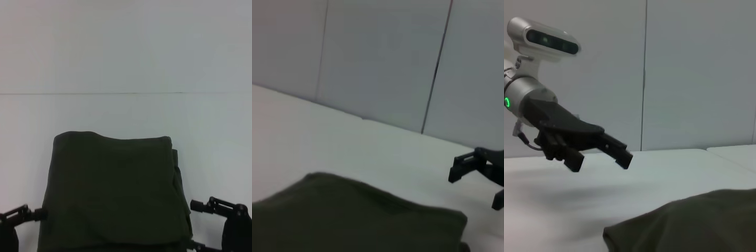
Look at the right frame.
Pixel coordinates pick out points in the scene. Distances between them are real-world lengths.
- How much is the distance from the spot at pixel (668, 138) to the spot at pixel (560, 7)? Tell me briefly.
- About 17.3 in apart.
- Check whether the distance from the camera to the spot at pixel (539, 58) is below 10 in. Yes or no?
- no
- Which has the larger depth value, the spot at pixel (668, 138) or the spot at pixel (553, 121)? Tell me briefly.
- The spot at pixel (668, 138) is the farther one.
